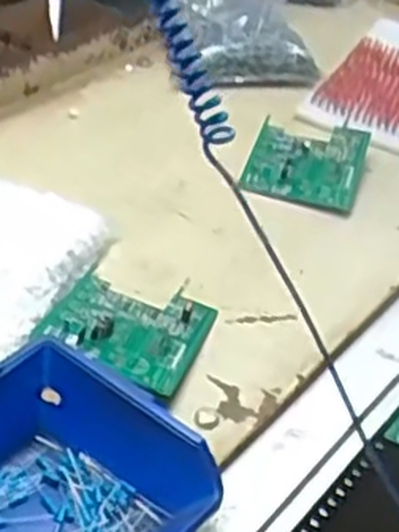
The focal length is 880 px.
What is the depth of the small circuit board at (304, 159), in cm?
79.1
